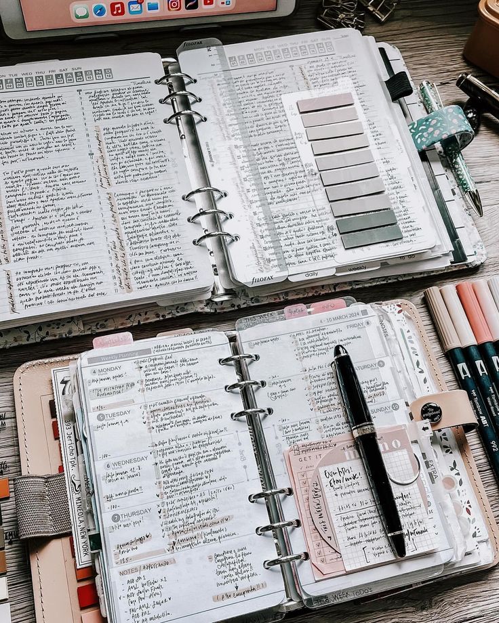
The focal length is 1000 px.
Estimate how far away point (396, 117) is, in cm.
78.7
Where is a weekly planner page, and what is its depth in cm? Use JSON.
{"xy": [335, 456], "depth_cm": 65.2}
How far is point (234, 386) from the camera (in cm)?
66.5
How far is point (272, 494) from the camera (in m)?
0.64
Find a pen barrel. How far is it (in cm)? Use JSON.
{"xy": [380, 483], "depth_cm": 63.9}
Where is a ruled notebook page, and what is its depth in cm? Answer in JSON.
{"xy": [281, 161], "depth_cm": 75.5}
